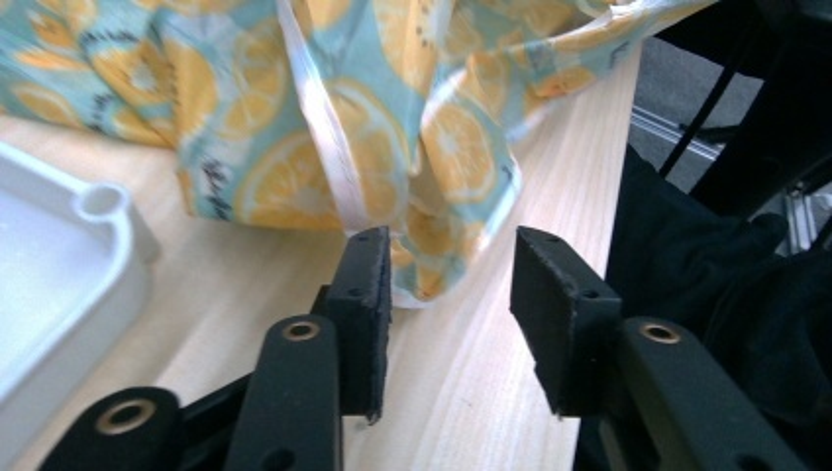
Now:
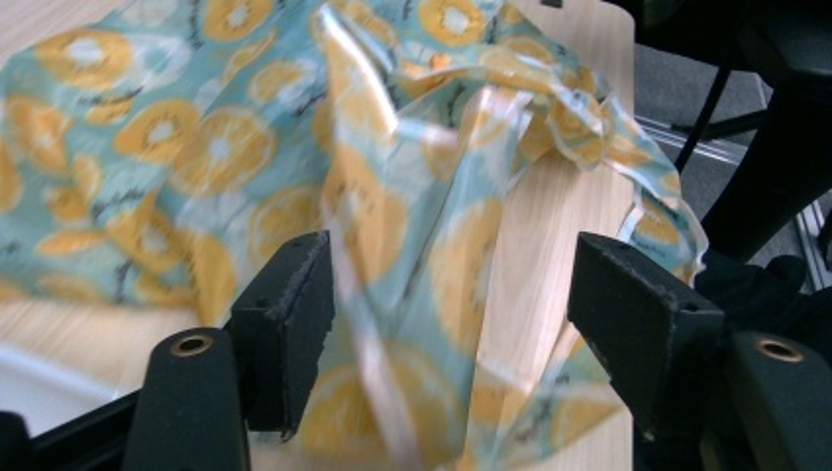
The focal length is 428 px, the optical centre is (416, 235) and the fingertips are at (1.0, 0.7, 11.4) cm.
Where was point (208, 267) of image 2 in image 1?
[192, 82]
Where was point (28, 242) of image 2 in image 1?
[7, 48]
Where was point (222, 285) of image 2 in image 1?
[205, 103]
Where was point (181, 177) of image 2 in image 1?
[170, 1]
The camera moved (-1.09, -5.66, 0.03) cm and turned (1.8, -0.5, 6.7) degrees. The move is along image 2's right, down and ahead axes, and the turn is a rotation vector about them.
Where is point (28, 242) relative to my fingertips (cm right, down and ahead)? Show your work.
Match in image 1: (7, 48)
Lens distortion: small
Without the rotation = (7, 48) rotated by (-1.8, 0.5, -6.7) degrees = (1, 113)
Shift in y = 113 − 242 = -129 px
Pixels from centre = 113 − 235 = -122 px
Depth = (focal length × move down − pixels from centre × move ahead) ÷ shift = (428 × (-5.66) − (-122) × 0.03) ÷ (-129) = (-2422.48 − (-3.66)) ÷ (-129) = -2418.82 ÷ (-129) = 18.8 cm
Right of the camera ≈ -17.2 cm
Down from the camera ≈ 0.3 cm
Offset = (right, down, depth) − fingertips = (-17.2, 0.3, 18.8) − (1.0, 0.7, 11.4) = (-18.2, -0.4, 7.4) cm
Between the fingers? no
